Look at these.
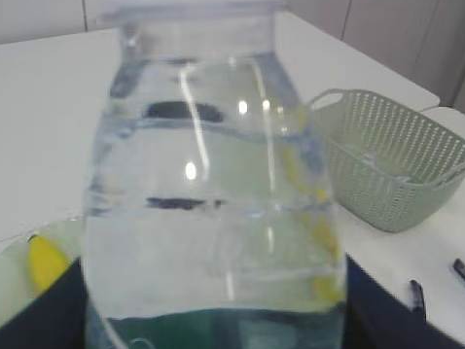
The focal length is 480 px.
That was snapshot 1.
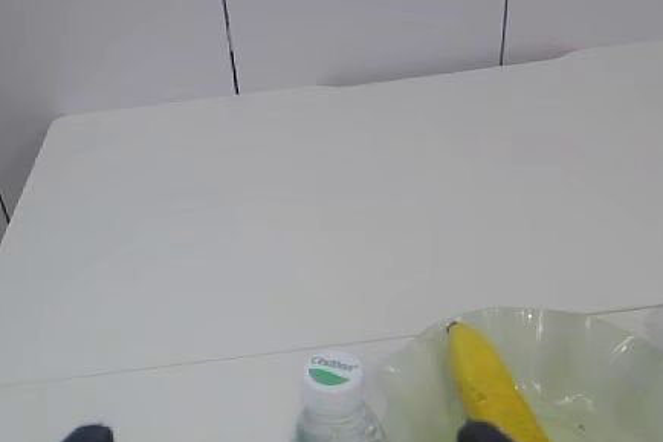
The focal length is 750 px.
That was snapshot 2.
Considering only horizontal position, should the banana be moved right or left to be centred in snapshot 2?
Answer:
left
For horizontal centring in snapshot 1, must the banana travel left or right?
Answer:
right
